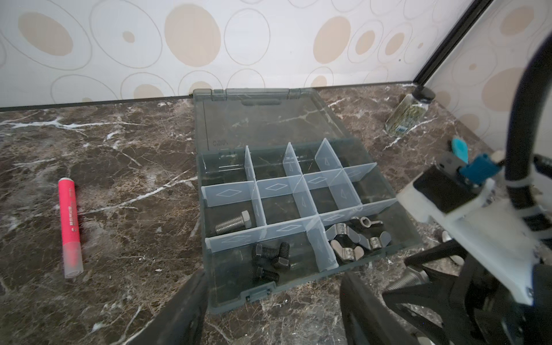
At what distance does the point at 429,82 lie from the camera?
70.0 cm

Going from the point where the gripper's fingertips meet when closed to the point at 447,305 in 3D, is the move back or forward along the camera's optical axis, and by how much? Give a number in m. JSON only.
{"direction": "forward", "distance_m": 0.045}

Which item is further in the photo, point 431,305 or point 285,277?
point 285,277

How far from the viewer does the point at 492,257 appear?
128 mm

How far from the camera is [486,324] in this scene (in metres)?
0.12

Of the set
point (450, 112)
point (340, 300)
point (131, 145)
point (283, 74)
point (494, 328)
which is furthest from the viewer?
point (450, 112)

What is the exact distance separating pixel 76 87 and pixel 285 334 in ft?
1.78

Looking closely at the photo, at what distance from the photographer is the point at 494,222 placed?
13.0cm

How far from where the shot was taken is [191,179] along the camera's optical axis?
0.32 metres

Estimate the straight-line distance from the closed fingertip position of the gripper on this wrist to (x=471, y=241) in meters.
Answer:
0.14

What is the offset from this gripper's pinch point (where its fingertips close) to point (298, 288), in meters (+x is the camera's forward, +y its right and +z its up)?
(0.166, 0.033, -0.095)

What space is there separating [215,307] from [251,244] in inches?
3.59

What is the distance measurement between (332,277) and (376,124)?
382 mm

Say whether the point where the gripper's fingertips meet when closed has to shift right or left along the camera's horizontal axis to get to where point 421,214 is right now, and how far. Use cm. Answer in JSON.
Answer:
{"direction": "right", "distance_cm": 12.0}

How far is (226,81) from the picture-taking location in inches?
18.85

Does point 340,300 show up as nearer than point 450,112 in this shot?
Yes

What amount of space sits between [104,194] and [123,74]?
24.5 centimetres

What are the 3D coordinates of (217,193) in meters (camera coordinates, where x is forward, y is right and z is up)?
(0.272, -0.080, -0.028)

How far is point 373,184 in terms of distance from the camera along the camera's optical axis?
0.35m

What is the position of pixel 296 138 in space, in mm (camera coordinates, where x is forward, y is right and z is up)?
(418, 49, 66)

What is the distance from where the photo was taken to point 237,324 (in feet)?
0.75

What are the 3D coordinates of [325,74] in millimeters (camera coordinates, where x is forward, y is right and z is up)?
(568, 150, 268)

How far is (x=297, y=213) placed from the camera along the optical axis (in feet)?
1.04

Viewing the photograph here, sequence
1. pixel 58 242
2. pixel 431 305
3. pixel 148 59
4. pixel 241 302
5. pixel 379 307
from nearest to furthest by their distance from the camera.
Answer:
pixel 379 307, pixel 431 305, pixel 241 302, pixel 58 242, pixel 148 59

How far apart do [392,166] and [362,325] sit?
420mm

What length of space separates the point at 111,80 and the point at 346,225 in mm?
516

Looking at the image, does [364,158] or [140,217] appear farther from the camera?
[364,158]
